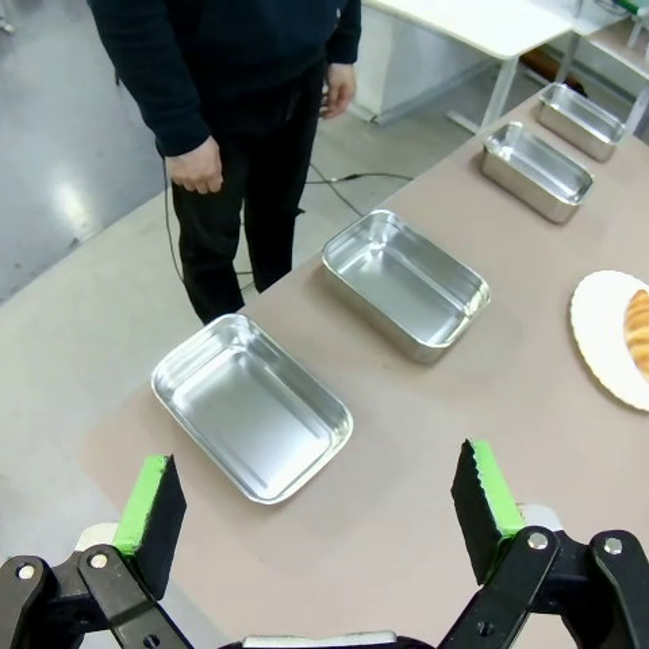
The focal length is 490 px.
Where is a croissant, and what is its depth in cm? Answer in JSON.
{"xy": [646, 330], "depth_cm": 53.4}
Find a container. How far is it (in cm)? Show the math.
Position in the image: (421, 296)
Endpoints: (343, 230), (463, 332)
Span in pixels = √((463 - 343)² + (332 - 230)²) = 157 px
True span ≈ 18.8 cm
Depth = focal length × true span / span in pixels = 490 × 18.8 / 157 = 58.7 cm
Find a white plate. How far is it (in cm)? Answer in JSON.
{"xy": [603, 294], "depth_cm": 59.5}
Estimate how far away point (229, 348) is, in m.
0.54
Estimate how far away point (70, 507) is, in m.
1.29
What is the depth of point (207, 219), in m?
1.03
